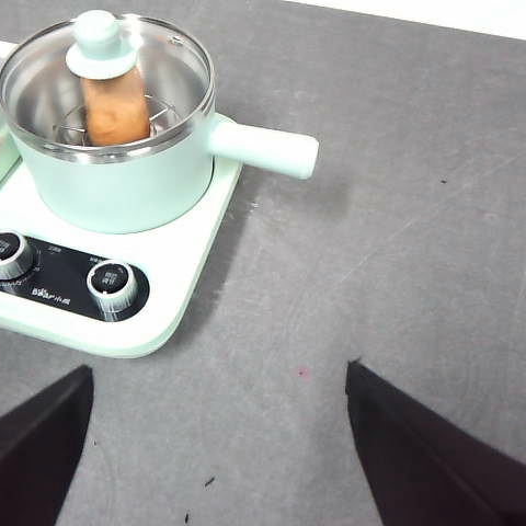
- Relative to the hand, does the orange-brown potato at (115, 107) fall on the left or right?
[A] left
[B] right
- A
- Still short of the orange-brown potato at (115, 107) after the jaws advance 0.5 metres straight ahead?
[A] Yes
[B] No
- B
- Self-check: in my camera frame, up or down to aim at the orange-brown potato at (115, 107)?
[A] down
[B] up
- B
